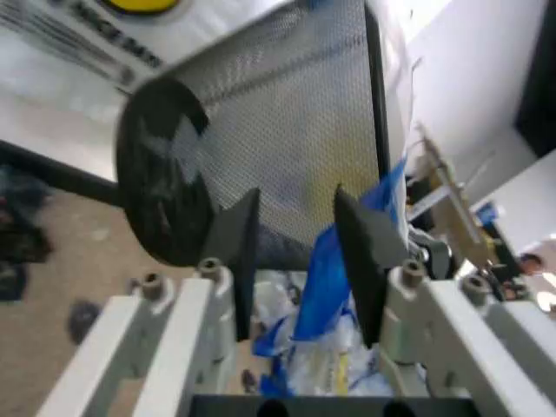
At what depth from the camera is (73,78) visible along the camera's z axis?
35.1 cm

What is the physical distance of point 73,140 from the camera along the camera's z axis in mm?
403

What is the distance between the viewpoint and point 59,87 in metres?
0.348

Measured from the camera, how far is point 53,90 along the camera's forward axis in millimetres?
346

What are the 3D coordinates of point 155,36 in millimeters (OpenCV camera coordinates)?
(-161, -174, 370)

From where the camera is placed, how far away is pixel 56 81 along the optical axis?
0.342 meters

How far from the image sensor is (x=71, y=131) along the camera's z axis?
0.392 m

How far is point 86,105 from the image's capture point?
380 millimetres

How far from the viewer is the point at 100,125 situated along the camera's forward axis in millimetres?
407

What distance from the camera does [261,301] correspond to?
32.86 inches
